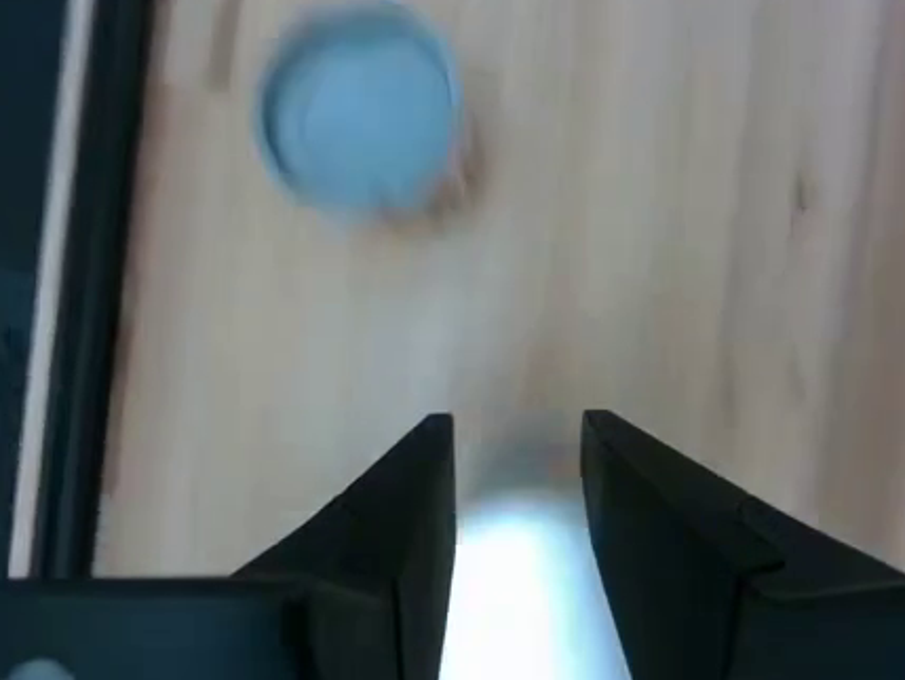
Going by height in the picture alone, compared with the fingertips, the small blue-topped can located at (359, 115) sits higher.
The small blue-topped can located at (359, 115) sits 13.6 cm from the gripper's fingertips.
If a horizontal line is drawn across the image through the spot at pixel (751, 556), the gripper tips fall above it.
